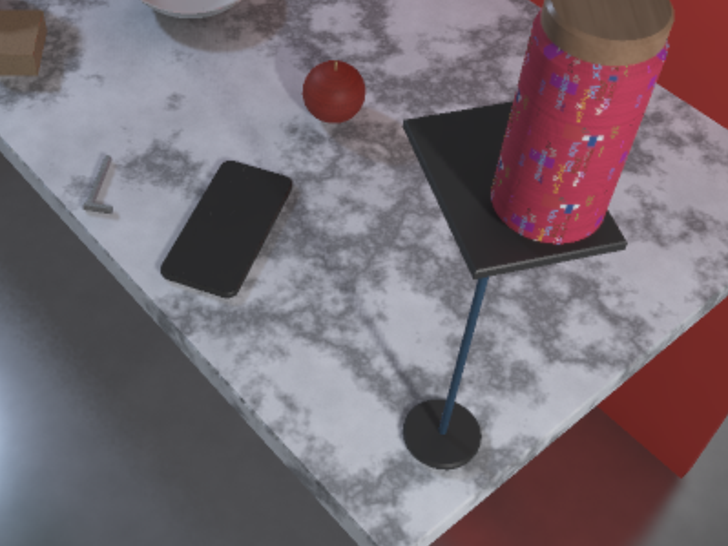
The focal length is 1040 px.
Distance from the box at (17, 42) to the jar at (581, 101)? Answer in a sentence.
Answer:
The distance is about 0.770 m.
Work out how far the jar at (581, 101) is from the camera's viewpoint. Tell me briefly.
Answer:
Approximately 0.505 m.
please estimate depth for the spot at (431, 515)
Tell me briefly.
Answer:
Roughly 0.819 m.
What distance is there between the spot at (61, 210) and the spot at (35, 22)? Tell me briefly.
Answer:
~0.246 m
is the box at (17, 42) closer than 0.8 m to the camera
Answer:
No
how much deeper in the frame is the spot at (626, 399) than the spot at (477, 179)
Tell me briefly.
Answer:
Roughly 1.053 m farther from the camera.
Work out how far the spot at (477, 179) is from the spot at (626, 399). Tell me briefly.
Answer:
1.137 m or so.
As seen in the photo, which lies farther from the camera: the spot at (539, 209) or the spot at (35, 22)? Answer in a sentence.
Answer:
The spot at (35, 22) is the farther one.
